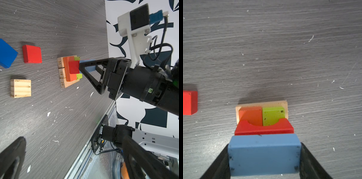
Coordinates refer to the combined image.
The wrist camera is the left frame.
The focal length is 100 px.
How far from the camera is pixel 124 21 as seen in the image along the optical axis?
0.17 meters

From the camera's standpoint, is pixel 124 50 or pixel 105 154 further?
pixel 124 50

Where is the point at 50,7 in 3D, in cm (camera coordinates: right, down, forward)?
(-9.5, -18.3, 21.9)

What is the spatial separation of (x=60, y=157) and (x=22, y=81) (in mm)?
222

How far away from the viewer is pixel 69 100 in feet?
0.98

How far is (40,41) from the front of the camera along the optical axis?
20.0 cm

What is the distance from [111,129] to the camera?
0.49 meters

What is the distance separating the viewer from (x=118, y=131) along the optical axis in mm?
466

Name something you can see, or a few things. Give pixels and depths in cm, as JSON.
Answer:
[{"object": "tan cube", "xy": [20, 88], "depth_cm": 15.4}, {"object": "red cube", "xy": [32, 54], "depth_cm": 17.0}, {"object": "dark blue cube", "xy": [2, 53], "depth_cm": 12.6}]

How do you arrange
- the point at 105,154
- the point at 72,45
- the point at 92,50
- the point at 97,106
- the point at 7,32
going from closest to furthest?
the point at 7,32 < the point at 72,45 < the point at 92,50 < the point at 97,106 < the point at 105,154

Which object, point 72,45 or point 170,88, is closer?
point 170,88

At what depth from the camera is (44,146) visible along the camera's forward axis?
0.716 ft

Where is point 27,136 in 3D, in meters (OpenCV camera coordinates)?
(-0.121, 0.085, 0.181)

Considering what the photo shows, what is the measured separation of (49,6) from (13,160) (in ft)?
0.92

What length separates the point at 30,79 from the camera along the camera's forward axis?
0.597 feet

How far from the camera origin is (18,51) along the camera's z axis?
0.16 metres

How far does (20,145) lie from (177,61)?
21.0 centimetres

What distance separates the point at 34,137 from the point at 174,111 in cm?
25.1
